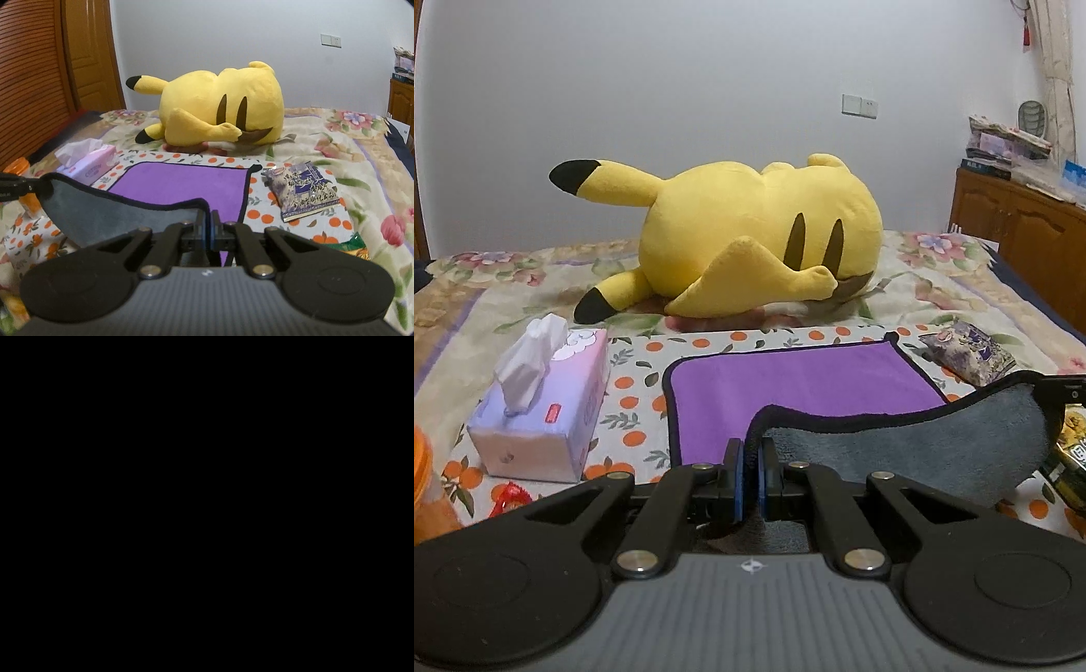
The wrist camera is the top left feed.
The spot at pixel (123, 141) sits 27.5 inches from the camera.
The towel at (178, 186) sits 14.8 inches from the camera.
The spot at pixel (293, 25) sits 40.9 inches from the camera.
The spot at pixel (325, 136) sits 21.5 inches from the camera.
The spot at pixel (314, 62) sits 45.0 inches from the camera.
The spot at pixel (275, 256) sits 2.8 inches from the camera.
